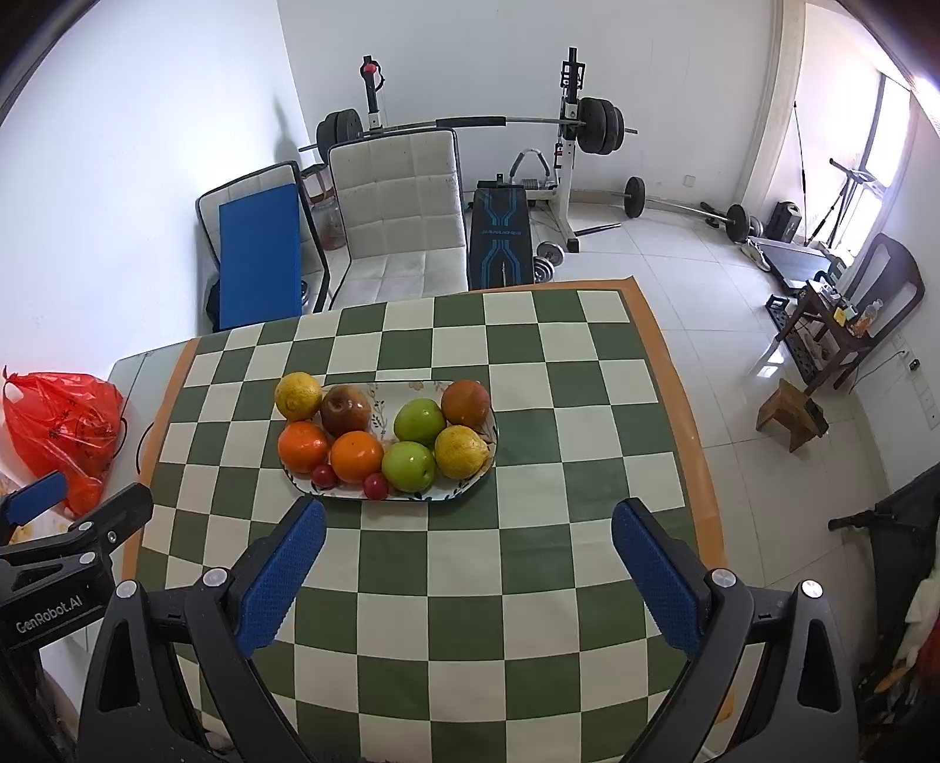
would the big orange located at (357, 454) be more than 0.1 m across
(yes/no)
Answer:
No.
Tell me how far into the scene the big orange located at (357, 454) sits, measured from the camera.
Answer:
37.7 cm.
